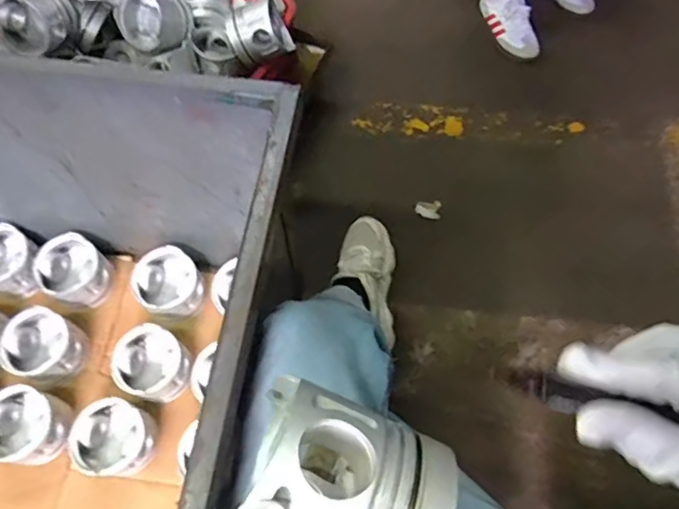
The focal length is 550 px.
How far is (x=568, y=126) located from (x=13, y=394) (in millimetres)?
1191

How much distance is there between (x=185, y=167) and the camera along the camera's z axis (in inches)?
26.95

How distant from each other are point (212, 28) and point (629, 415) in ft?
3.278

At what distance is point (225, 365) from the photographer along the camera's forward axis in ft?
1.425

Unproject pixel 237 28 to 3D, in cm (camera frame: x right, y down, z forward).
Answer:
(-17.7, -39.1, 95.0)

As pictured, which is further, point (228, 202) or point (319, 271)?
point (319, 271)

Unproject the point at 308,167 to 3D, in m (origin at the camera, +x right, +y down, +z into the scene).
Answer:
(-0.067, -0.186, 1.183)

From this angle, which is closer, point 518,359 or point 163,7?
point 163,7

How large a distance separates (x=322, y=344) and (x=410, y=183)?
75.8 centimetres

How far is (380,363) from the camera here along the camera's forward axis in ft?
1.704

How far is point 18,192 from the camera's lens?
83.1cm

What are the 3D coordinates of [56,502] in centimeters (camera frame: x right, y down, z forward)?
(-41.3, 36.3, 80.5)

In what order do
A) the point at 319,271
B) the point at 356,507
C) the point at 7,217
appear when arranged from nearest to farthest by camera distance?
the point at 356,507
the point at 7,217
the point at 319,271

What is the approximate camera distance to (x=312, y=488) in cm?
22.3

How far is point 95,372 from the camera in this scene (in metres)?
0.881

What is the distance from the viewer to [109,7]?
96.6 cm

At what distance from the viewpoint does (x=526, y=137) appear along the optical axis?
4.134 ft

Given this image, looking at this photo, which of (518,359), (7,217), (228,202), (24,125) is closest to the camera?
(24,125)

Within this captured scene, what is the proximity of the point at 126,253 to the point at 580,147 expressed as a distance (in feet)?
3.166

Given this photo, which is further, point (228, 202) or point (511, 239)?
point (511, 239)

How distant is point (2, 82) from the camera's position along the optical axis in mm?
573

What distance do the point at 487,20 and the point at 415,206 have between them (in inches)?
20.22

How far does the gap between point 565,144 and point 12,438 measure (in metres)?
1.156
